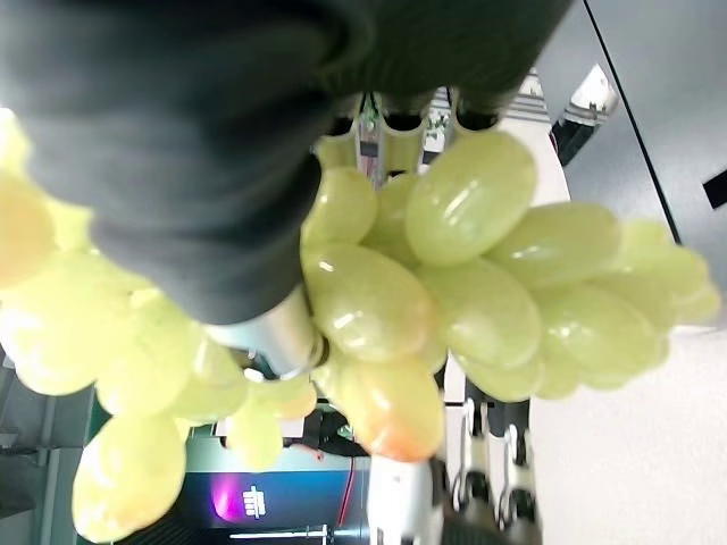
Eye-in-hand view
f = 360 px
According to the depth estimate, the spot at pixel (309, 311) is 8.4 centimeters from the camera.
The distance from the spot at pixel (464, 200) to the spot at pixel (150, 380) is 9.1 centimeters.
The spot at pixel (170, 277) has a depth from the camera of 6.1 centimeters.
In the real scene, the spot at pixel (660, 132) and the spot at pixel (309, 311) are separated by 58.6 centimeters, point to point.
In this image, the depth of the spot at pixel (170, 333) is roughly 9.5 centimeters.
